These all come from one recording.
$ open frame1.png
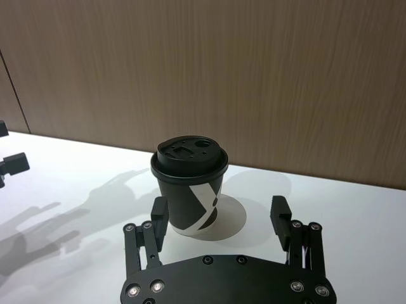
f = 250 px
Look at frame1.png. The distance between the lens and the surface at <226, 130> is 43.5 centimetres.
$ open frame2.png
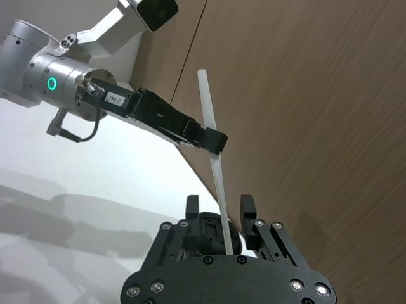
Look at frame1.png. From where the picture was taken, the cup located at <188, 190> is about 26.4 centimetres away.
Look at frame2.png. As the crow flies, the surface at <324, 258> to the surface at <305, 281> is 34.1 centimetres.
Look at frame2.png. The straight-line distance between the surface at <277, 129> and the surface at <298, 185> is 10.8 centimetres.
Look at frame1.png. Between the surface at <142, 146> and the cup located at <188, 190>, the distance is 27.3 centimetres.
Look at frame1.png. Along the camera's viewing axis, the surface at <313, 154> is 40.6 centimetres out.
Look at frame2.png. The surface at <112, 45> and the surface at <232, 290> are 27.7 centimetres apart.
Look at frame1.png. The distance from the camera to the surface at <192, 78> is 41.0 centimetres.
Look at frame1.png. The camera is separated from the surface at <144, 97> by 45.5 centimetres.
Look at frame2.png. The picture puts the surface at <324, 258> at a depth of 39.2 centimetres.
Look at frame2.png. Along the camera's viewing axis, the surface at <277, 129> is 46.1 centimetres out.
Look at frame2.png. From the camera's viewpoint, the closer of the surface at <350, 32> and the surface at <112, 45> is the surface at <112, 45>.
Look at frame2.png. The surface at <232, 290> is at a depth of 10.3 centimetres.
